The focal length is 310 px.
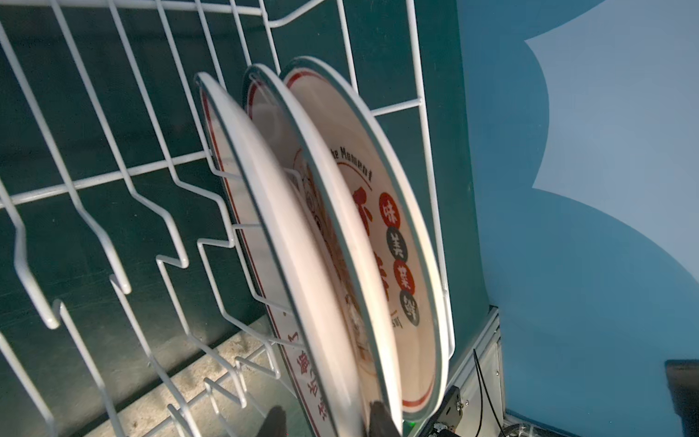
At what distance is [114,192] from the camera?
0.175m

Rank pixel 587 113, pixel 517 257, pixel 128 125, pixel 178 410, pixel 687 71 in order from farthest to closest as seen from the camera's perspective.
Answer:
1. pixel 517 257
2. pixel 587 113
3. pixel 687 71
4. pixel 178 410
5. pixel 128 125

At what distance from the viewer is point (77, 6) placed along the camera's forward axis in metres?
0.157

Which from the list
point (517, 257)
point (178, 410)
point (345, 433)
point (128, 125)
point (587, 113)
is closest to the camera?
point (345, 433)

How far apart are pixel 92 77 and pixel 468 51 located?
533 millimetres

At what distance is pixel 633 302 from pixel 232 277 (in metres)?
0.637

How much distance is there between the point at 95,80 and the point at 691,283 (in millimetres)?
728

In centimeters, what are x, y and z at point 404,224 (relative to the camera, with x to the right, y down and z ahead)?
(1.9, 0.3, 11.4)

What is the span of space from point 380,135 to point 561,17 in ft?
1.636

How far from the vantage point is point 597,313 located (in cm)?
57.7

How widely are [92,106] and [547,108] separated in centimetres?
56.8

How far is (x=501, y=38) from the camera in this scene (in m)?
0.504

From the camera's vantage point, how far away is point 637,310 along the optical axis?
21.21 inches

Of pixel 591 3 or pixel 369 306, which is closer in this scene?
pixel 369 306

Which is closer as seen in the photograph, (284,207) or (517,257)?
(284,207)

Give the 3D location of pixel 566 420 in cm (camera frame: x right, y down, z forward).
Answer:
(46.9, 41.1, 69.7)

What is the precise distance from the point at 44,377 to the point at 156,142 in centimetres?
13.9

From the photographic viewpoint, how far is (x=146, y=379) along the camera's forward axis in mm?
195

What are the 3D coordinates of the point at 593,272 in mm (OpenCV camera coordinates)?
(412, 87, 557)

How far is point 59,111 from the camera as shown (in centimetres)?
15.4

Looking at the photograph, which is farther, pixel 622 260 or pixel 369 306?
pixel 622 260

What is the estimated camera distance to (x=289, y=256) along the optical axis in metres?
0.078

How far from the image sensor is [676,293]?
0.500m
